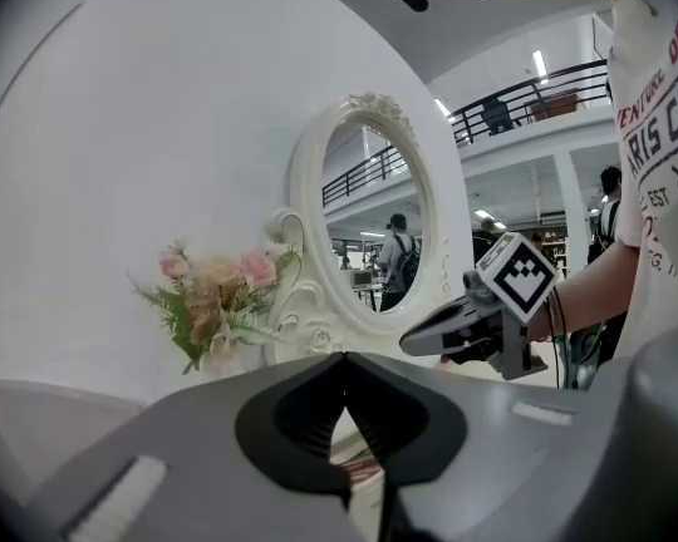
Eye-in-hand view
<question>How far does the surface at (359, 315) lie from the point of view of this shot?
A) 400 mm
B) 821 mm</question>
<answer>A) 400 mm</answer>
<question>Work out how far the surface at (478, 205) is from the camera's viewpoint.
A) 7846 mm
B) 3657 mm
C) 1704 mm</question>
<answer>B) 3657 mm</answer>
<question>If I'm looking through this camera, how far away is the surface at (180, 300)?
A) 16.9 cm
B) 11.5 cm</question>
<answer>A) 16.9 cm</answer>
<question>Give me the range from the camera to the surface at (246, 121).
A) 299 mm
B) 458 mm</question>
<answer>A) 299 mm</answer>
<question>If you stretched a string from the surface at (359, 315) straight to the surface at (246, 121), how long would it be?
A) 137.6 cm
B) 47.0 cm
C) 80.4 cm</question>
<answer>B) 47.0 cm</answer>
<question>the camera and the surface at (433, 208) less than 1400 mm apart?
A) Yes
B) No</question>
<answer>A) Yes</answer>
